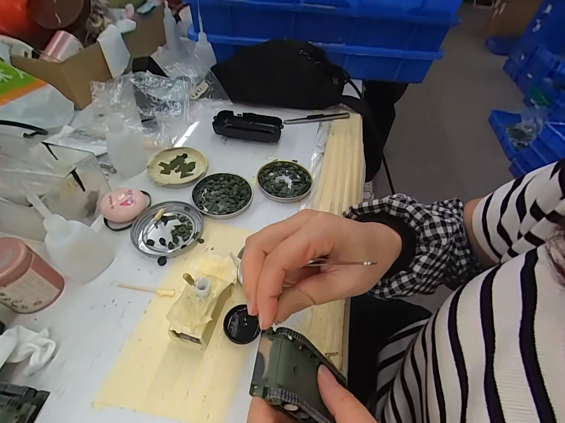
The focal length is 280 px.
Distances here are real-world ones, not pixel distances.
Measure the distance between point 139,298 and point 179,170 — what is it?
19.3 cm

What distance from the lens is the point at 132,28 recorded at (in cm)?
53.1

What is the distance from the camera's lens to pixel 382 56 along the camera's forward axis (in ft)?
2.020

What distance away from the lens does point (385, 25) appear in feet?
1.836

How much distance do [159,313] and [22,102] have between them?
0.355m

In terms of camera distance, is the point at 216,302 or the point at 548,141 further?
the point at 548,141

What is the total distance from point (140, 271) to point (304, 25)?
540 millimetres

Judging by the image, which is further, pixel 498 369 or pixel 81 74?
pixel 81 74

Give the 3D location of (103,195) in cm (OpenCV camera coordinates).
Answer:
(-22.1, -2.0, 34.2)

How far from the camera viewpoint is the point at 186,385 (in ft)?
0.776

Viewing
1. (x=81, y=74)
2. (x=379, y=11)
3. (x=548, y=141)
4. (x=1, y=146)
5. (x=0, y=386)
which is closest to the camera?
(x=0, y=386)

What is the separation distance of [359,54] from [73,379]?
0.703 metres

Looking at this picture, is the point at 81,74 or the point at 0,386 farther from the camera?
the point at 81,74

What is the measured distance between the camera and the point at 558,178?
22.0 centimetres

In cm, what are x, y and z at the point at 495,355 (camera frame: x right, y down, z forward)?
(13.9, 9.4, 18.2)

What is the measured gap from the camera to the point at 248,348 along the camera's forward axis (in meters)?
0.258

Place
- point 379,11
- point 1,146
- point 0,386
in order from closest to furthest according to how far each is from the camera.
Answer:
point 0,386 → point 1,146 → point 379,11

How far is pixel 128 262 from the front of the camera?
0.306 meters

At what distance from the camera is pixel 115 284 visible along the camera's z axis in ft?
0.946

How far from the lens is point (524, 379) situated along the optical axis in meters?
0.164

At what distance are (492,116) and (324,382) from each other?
2601 mm

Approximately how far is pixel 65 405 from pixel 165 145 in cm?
32.4

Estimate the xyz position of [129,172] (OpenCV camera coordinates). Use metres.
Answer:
(-0.213, -0.055, 0.387)
